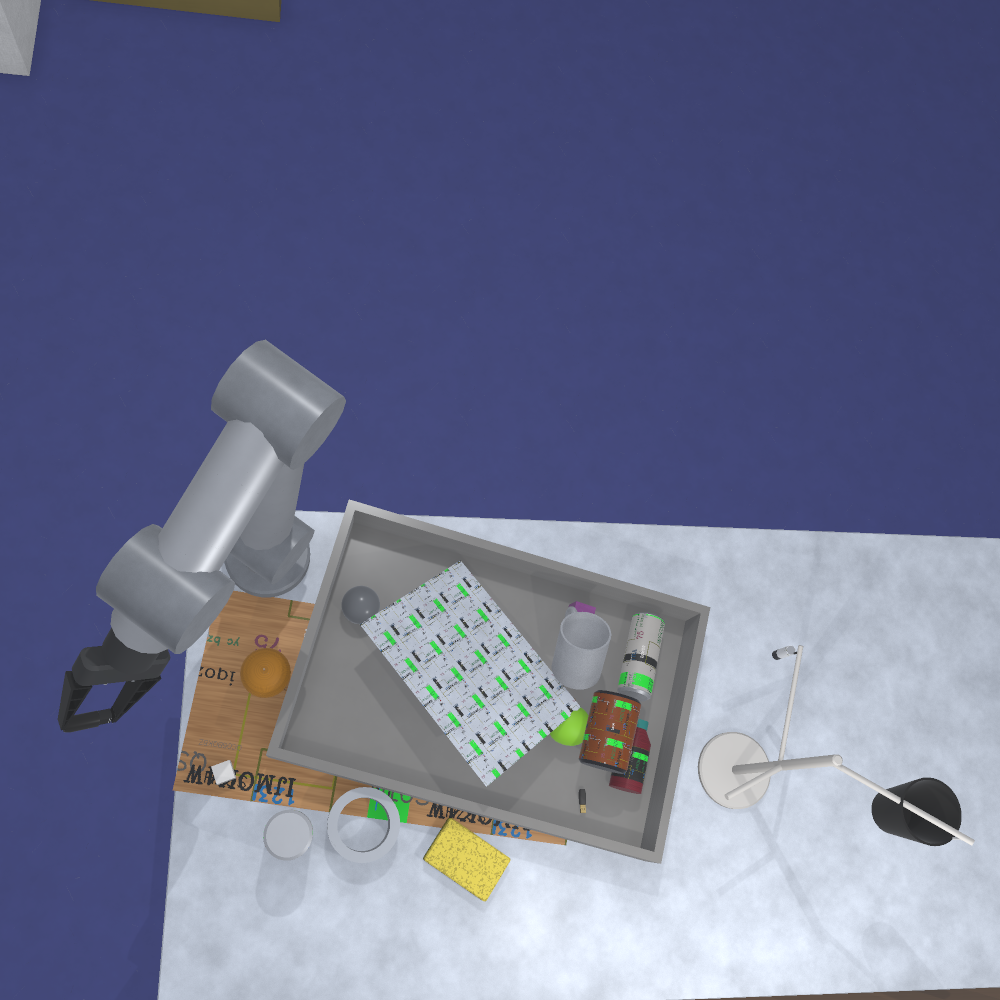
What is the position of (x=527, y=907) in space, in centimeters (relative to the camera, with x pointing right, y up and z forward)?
(4.1, -61.1, 152.4)

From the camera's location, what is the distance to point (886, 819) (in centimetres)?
132.4

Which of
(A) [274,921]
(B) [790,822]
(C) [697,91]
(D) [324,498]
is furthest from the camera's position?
(C) [697,91]

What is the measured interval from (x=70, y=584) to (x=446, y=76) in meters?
1.70

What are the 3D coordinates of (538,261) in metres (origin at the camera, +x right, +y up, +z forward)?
(0.104, 0.642, 2.737)

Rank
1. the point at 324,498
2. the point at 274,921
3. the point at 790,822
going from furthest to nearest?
the point at 324,498 > the point at 790,822 > the point at 274,921

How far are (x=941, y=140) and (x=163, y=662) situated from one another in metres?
2.87

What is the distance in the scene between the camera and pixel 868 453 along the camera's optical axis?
2.74 meters

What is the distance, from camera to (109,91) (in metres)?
2.67

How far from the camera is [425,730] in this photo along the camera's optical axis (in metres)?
1.57

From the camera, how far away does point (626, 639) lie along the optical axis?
5.466ft

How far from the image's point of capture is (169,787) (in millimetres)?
2205

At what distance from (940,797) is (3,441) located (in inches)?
81.92

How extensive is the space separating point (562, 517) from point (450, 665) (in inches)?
41.90

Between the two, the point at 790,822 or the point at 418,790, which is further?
the point at 790,822

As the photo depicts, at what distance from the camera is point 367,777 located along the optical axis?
57.75 inches

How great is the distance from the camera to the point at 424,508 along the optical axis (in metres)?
2.48

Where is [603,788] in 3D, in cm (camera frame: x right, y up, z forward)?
(16.2, -45.1, 159.0)

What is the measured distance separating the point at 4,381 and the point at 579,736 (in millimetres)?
1675

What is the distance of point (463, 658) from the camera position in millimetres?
1532

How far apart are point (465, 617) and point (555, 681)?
6.72 inches

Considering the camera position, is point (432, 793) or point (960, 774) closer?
point (432, 793)
